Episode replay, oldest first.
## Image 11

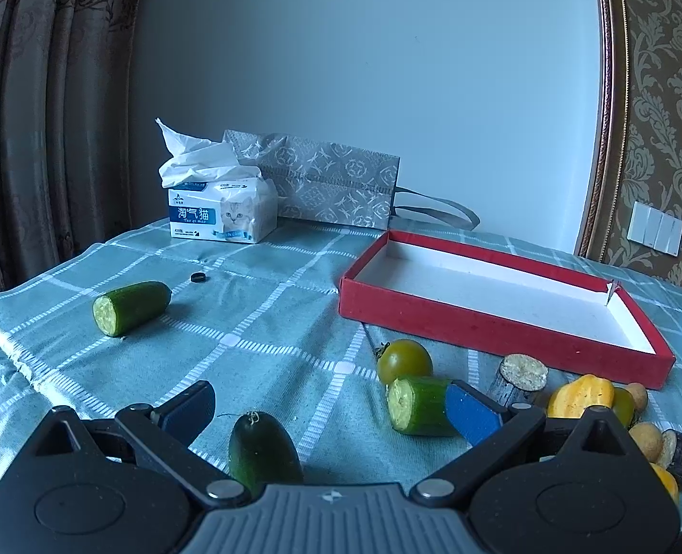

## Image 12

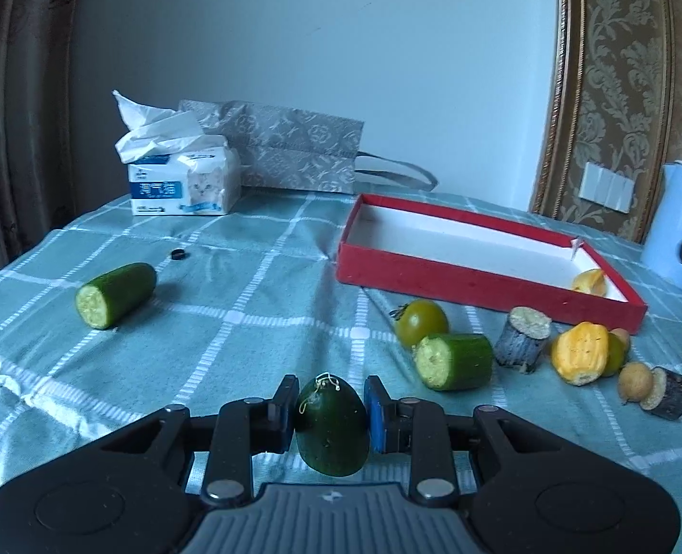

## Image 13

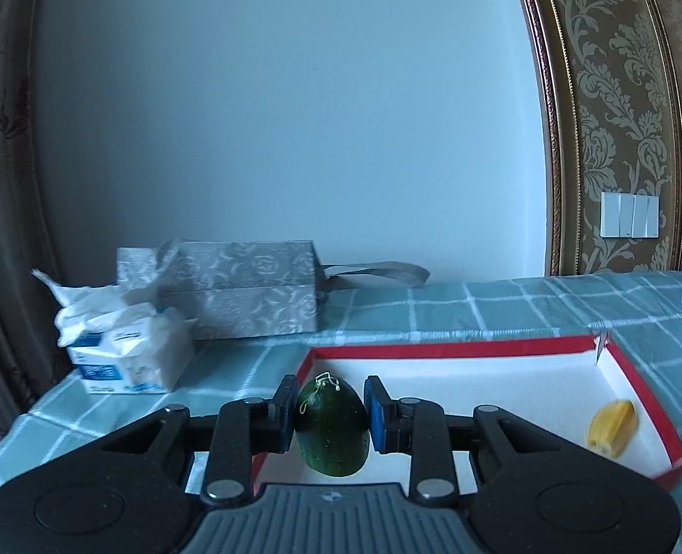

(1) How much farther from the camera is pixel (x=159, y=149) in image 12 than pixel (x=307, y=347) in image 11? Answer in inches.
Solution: 5.2 inches
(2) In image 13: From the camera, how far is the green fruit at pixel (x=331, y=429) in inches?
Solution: 4.6 inches
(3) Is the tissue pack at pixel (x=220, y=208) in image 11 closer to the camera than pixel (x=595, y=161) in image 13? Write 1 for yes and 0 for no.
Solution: 1
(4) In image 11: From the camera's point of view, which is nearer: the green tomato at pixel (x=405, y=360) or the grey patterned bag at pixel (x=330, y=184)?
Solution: the green tomato
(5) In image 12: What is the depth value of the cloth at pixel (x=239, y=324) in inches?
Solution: 9.3 inches
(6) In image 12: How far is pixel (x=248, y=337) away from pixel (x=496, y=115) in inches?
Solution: 30.9 inches
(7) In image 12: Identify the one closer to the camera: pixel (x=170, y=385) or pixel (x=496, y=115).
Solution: pixel (x=170, y=385)
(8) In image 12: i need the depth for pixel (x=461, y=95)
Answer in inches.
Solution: 28.3 inches
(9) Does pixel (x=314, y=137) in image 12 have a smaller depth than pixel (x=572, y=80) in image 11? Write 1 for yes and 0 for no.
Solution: 1
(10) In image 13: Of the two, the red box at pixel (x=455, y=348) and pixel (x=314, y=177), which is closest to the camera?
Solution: the red box at pixel (x=455, y=348)
